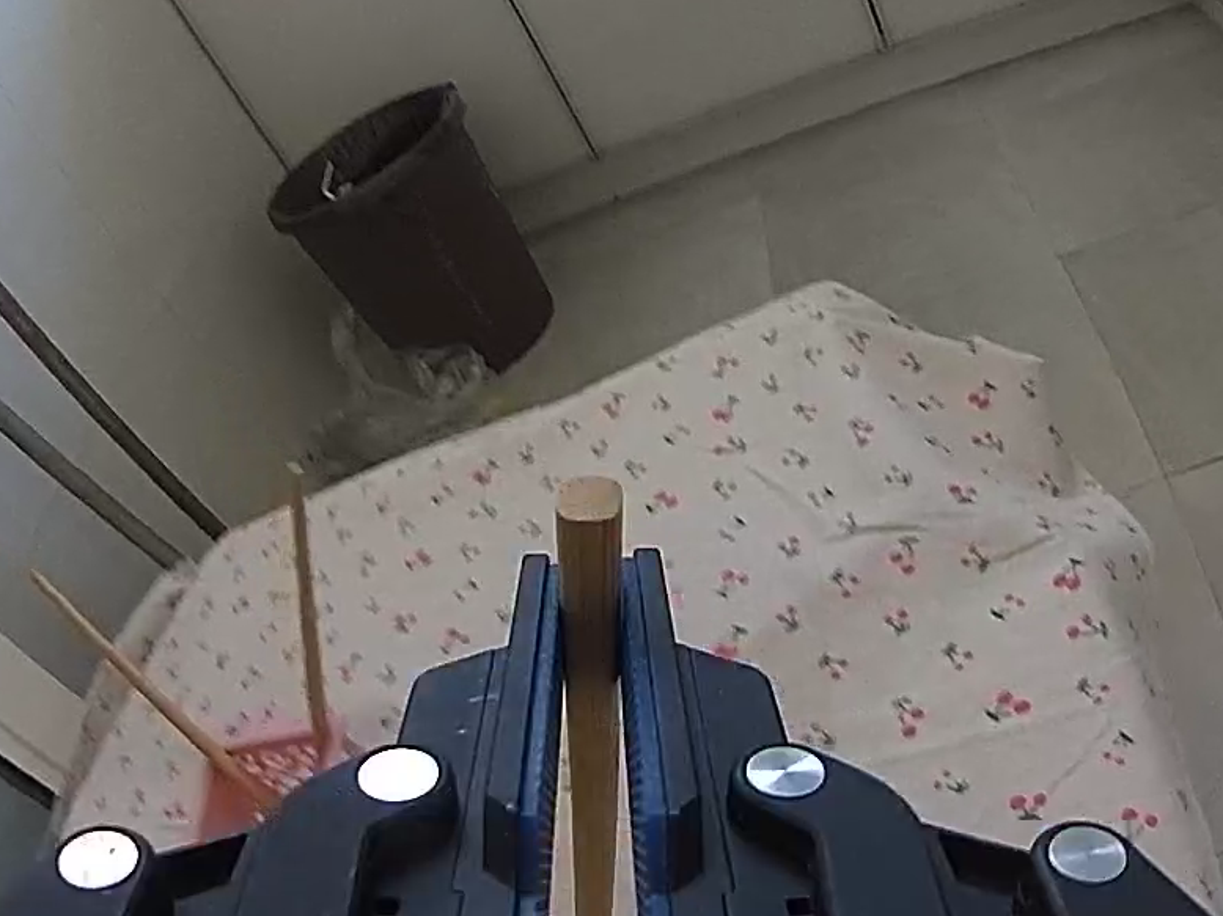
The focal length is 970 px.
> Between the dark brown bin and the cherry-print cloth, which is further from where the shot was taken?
The dark brown bin.
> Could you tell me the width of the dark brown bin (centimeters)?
~21.1 cm.
